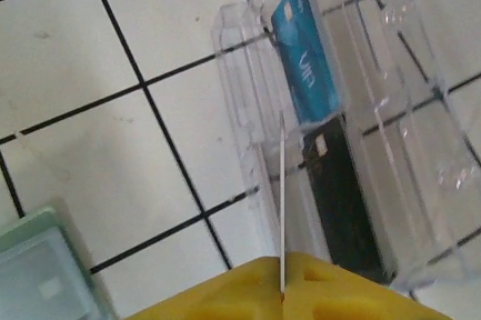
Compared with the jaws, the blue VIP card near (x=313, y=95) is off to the right.
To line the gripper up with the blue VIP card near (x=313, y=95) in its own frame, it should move 2.3 centimeters to the right and 3.5 centimeters down.
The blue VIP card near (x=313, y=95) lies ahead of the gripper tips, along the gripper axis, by 17.7 centimeters.
